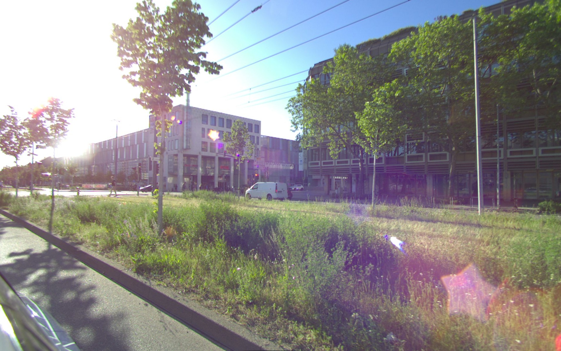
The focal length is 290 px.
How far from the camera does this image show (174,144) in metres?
73.8

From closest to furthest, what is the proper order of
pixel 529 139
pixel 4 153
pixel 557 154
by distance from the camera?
pixel 4 153 < pixel 557 154 < pixel 529 139

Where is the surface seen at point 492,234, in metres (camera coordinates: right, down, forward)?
(5.47, 1.48, 7.38)

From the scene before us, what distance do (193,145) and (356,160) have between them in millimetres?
46075

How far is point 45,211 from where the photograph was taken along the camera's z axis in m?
13.0

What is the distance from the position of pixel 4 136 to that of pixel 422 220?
25.1 meters

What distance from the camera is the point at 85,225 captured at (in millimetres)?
9152

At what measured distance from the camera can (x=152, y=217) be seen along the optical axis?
7.18 m

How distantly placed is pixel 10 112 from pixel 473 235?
2650 centimetres

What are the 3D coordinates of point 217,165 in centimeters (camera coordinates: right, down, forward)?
(-1586, -244, 7931)

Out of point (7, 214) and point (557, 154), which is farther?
point (557, 154)

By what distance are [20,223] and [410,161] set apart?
3754 centimetres

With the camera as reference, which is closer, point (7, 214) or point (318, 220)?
point (318, 220)

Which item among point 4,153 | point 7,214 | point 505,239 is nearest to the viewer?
point 505,239

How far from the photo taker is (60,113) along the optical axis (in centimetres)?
1313

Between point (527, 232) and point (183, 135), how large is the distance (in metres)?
72.1

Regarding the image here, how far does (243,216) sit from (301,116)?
105 ft

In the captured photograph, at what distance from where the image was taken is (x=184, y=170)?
75997mm

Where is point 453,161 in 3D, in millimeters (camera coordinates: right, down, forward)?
(17747, -1234, 29198)

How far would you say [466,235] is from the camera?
701 centimetres

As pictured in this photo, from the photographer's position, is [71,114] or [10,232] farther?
[71,114]

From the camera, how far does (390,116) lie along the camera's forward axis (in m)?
13.5

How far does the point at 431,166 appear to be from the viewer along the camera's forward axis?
35.3 meters
